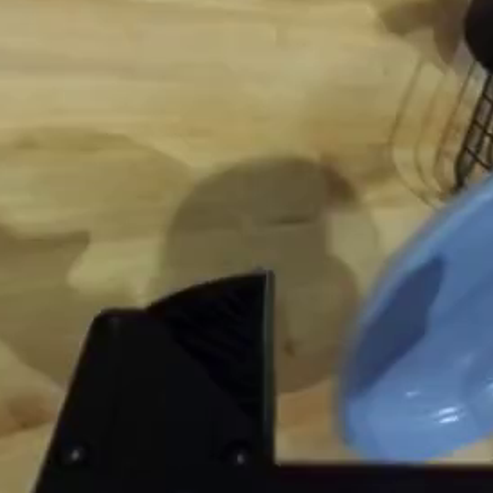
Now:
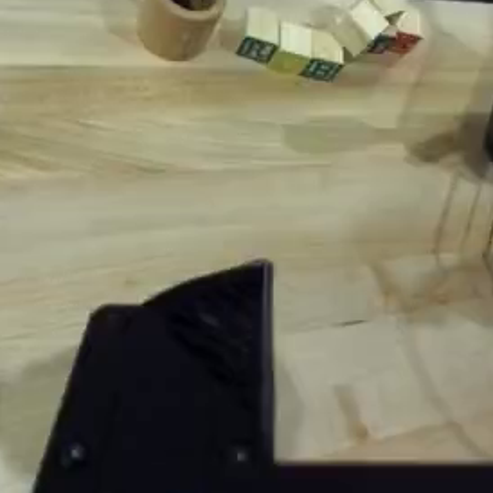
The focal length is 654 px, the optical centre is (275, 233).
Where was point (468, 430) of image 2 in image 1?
hidden
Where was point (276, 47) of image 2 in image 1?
out of view
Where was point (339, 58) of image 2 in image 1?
out of view
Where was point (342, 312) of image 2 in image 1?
[283, 207]
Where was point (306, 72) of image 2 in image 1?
out of view
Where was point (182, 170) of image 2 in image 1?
out of view
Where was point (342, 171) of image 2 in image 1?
[303, 31]
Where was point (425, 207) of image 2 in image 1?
[386, 90]
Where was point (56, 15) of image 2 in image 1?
out of view
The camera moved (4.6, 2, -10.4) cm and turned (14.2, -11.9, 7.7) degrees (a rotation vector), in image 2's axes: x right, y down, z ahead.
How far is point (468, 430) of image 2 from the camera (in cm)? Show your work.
Same point in image 1: hidden, so can't triangulate
Estimated depth ≈ 53.6 cm
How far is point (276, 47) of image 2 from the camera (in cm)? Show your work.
Same point in image 1: out of view, so can't triangulate
Estimated depth ≈ 55.2 cm
